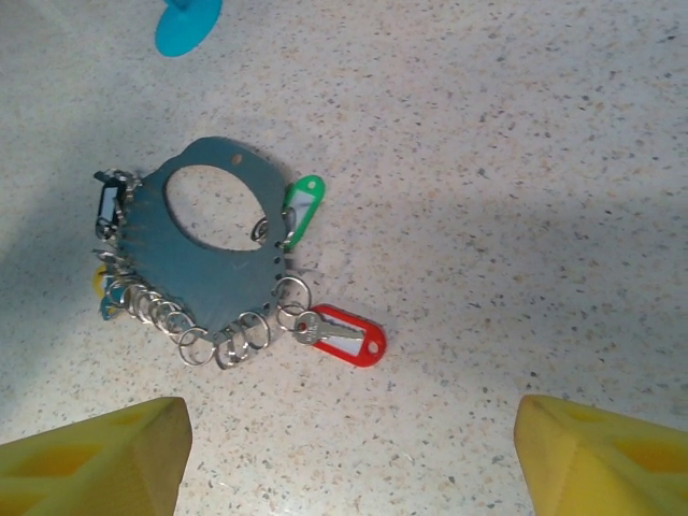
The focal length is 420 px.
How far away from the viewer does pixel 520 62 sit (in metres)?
0.22

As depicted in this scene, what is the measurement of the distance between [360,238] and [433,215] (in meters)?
0.04

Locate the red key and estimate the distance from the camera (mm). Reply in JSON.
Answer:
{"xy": [342, 334], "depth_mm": 216}

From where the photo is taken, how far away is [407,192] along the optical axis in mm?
226

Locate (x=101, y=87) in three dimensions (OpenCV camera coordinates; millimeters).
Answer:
(-230, -164, 392)

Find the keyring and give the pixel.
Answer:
[215, 274]

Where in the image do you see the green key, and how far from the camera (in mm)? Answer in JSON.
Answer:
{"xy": [304, 206], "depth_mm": 248}

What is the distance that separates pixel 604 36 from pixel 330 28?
168 mm

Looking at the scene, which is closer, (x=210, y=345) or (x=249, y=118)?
(x=210, y=345)

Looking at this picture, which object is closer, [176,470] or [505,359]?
[176,470]

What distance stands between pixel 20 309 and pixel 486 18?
40.5 centimetres

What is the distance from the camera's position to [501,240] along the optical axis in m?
0.20

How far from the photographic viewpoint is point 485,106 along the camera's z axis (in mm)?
222

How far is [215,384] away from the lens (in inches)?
9.53

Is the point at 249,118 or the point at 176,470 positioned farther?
the point at 249,118

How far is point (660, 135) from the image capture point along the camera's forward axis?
0.599 feet

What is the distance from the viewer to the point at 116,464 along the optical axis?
67mm

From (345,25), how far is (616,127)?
18.3cm

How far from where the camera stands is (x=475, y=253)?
0.662 feet

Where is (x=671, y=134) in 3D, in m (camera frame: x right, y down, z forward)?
(0.142, -0.055, 0.181)
